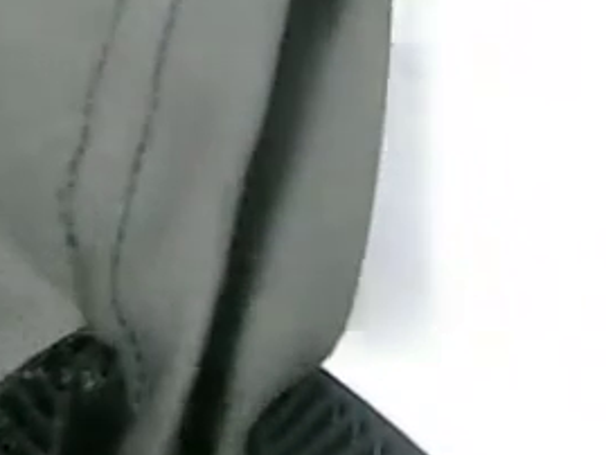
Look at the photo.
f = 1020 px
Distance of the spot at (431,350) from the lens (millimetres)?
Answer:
around 202 mm
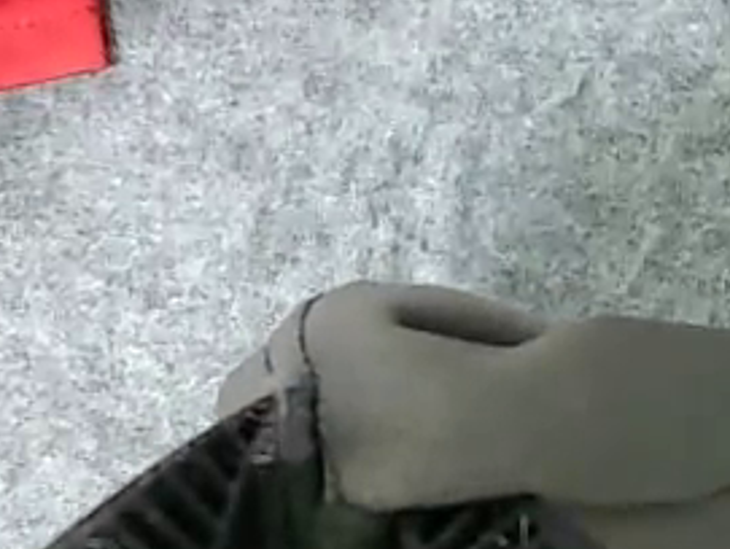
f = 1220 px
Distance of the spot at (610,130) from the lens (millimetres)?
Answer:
around 225 mm
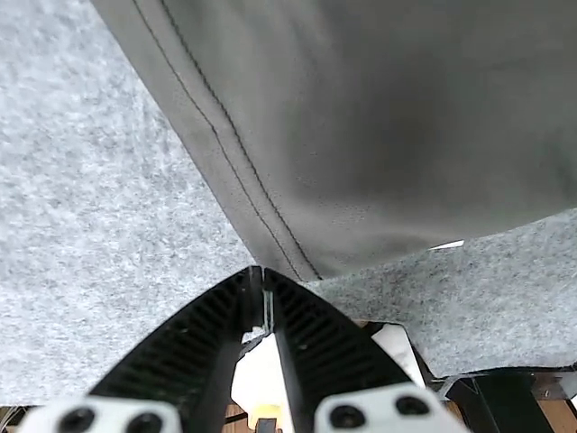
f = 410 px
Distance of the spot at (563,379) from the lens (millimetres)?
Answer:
around 268 mm
